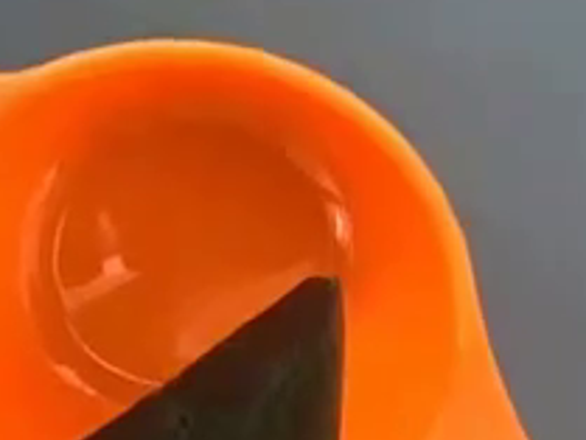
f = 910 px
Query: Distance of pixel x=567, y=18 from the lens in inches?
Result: 6.4
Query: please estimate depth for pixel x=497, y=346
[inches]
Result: 6.9
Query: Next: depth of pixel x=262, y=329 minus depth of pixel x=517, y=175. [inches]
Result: -3.1
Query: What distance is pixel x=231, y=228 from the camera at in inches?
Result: 6.2
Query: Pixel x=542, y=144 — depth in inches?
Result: 6.6
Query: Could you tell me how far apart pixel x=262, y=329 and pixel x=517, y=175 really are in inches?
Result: 3.6
